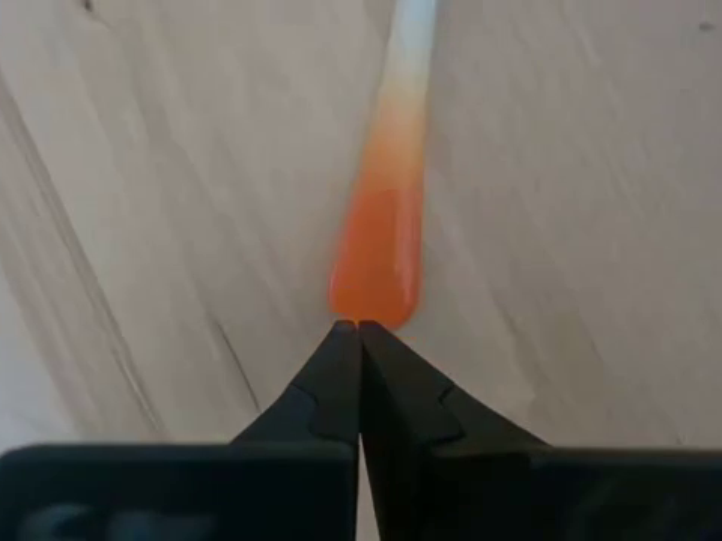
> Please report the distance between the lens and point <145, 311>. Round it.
The depth is 11 cm.
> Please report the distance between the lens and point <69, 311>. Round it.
The depth is 11 cm.
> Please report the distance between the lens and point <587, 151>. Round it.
The depth is 11 cm.
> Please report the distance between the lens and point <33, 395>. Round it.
The depth is 11 cm.
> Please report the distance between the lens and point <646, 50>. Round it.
The depth is 11 cm.
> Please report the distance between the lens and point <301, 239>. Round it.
The depth is 11 cm.
